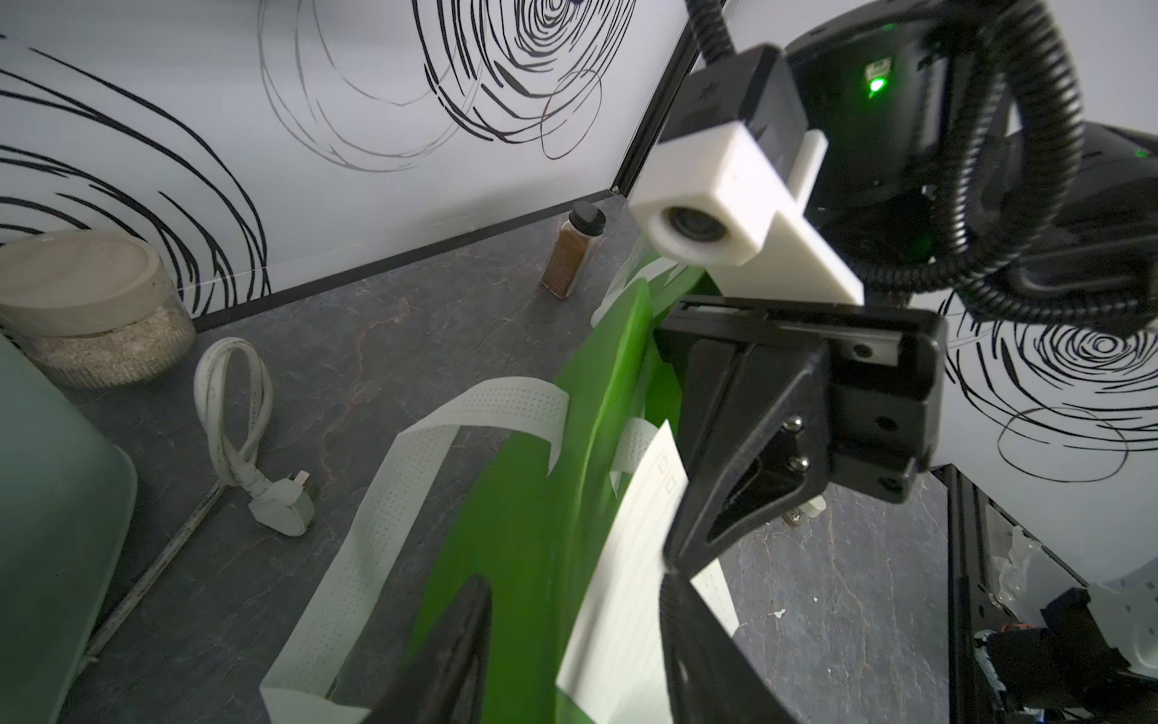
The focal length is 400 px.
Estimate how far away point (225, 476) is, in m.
0.247
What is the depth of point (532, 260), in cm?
54.6
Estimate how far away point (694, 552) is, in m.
0.135
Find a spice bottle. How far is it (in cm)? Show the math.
Pixel: (581, 234)
Opposite edges: (550, 291), (596, 207)
Span in the image = √((596 - 550)² + (291 - 207)²) = 96 px
Physical span ≈ 11.2 cm
Distance = focal length × physical span / span in the image = 400 × 11.2 / 96 = 46.7 cm
